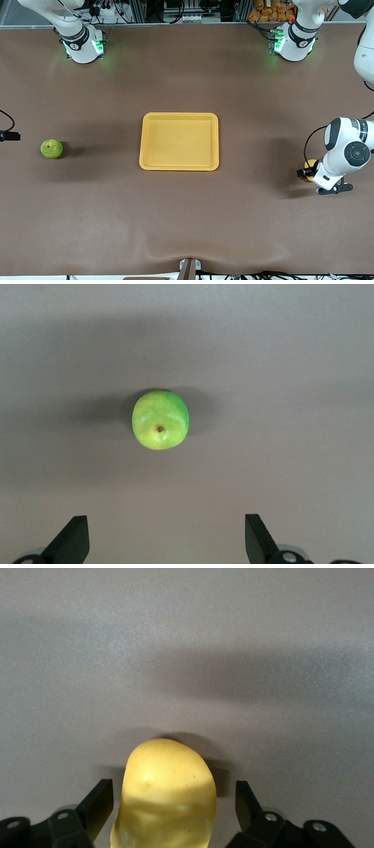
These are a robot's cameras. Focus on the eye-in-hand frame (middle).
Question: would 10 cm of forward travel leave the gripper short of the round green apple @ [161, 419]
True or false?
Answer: true

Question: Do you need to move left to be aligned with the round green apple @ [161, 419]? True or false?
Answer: true

